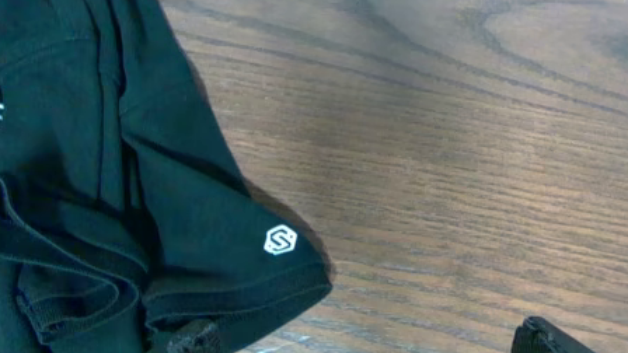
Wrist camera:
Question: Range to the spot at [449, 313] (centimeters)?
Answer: 26.6 cm

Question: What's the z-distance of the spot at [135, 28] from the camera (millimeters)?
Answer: 302 mm

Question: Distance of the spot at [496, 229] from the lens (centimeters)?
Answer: 27.8 cm

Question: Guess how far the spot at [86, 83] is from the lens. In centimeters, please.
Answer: 28.4 cm

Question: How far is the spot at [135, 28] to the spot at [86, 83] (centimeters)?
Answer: 4.7 cm

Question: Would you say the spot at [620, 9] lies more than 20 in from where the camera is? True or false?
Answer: false

